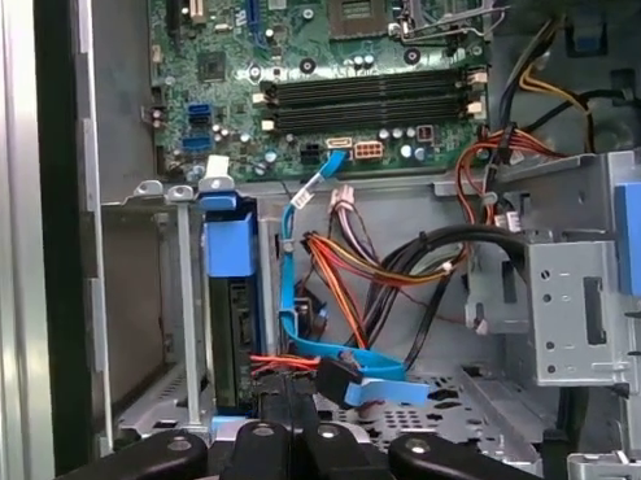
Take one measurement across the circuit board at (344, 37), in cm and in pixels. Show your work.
Actual size ≈ 24.2 cm
Edges: (152, 37), (482, 37)
Size in pixels = 482 − 152 = 330 px
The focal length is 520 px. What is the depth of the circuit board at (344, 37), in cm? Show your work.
Depth = focal length × actual size / size in pixels = 520 × 24.2 / 330 = 38.1 cm
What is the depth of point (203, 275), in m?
0.252
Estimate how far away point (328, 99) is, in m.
0.370
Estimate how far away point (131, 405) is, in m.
0.308
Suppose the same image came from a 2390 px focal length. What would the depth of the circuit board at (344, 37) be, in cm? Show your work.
Depth = focal length × actual size / size in pixels = 2390 × 24.2 / 330 = 175.3 cm
